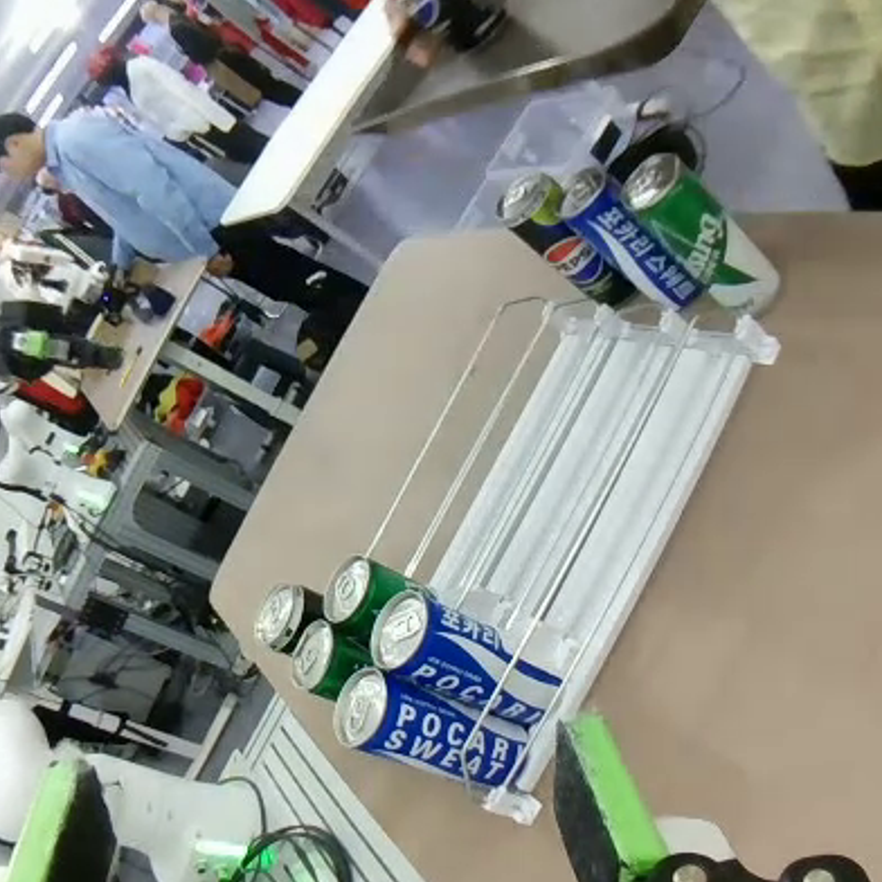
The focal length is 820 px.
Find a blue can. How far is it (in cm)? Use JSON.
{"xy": [428, 646], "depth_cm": 48.4}
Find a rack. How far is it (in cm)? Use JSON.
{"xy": [563, 525], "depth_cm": 62.2}
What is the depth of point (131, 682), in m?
3.468
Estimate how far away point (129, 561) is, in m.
3.026
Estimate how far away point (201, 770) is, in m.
2.918
